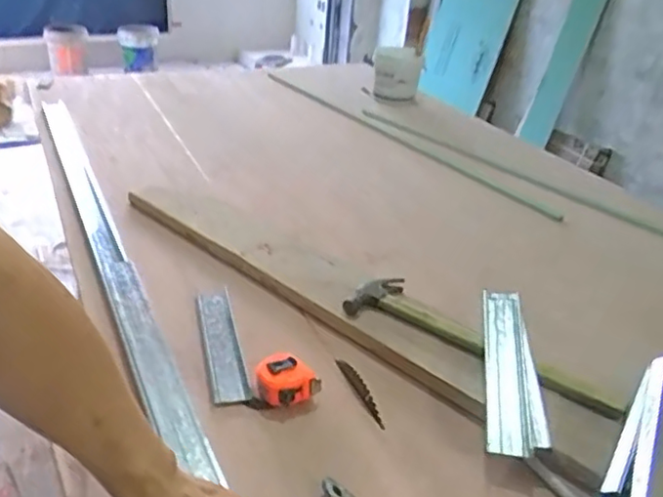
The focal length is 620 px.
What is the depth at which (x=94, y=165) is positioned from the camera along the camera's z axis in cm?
126.2

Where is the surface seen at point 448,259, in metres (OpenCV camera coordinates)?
(0.224, 0.021, 1.207)

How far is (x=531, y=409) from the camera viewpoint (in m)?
0.705

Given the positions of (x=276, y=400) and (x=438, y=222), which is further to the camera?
(x=438, y=222)

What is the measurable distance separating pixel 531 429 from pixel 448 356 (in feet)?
0.510

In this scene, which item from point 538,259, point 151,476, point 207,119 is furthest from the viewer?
point 207,119

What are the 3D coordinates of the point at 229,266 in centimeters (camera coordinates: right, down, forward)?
(-16.4, 2.8, 100.1)

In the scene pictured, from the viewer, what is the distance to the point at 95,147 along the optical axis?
1383mm

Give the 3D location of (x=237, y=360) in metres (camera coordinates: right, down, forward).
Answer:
(-0.122, 0.146, 0.806)

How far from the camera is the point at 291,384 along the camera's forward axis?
2.418ft

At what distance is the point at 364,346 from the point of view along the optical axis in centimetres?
85.3

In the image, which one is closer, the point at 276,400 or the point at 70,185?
the point at 276,400

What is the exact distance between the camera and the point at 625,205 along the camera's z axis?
1250mm

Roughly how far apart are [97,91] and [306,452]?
138.3cm

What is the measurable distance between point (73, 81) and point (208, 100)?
417mm

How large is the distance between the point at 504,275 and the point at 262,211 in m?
0.451

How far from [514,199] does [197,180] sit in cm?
67.5

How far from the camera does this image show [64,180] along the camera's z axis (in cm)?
120.9

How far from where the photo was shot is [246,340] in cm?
89.6

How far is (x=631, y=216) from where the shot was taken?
4.120 feet

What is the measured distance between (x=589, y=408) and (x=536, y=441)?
11.1cm

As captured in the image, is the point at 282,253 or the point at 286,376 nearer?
the point at 286,376

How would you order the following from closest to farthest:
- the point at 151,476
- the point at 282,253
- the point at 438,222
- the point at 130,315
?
the point at 151,476
the point at 130,315
the point at 282,253
the point at 438,222
